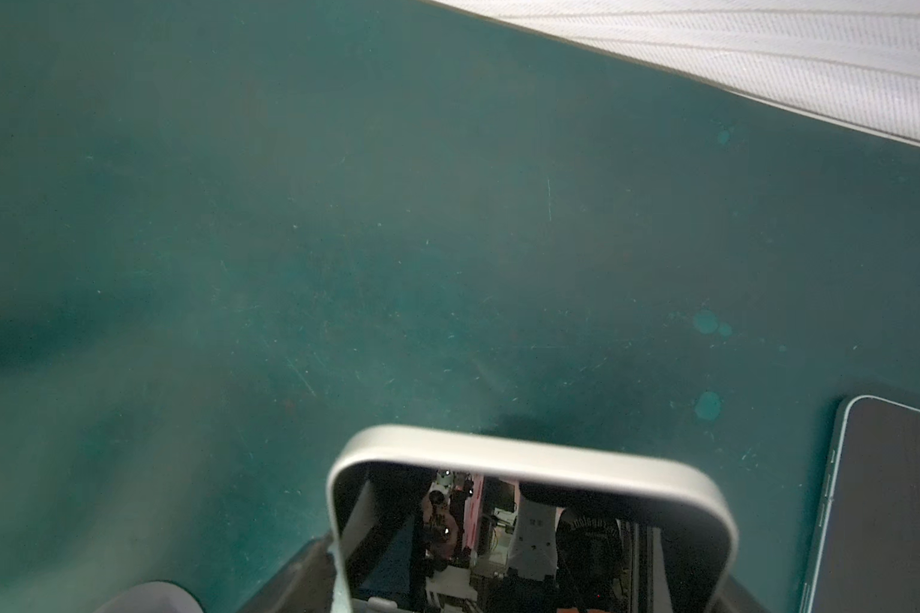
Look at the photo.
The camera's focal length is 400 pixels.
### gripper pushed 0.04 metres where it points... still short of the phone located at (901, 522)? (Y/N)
Y.

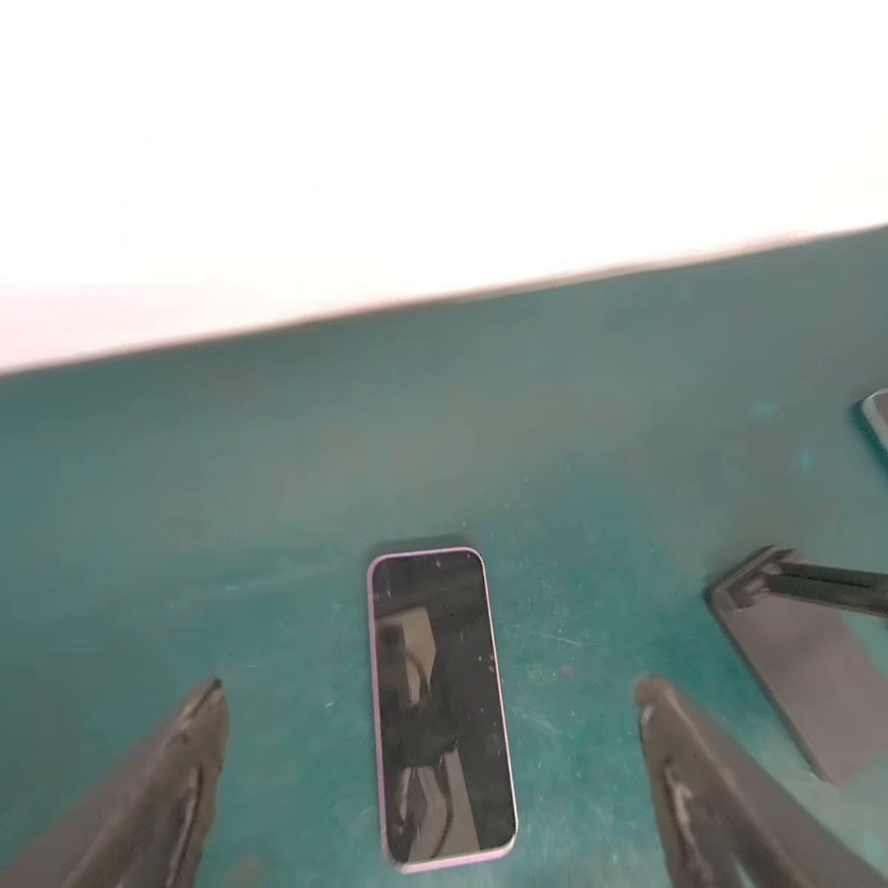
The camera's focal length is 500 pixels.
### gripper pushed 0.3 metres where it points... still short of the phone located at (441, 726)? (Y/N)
N.

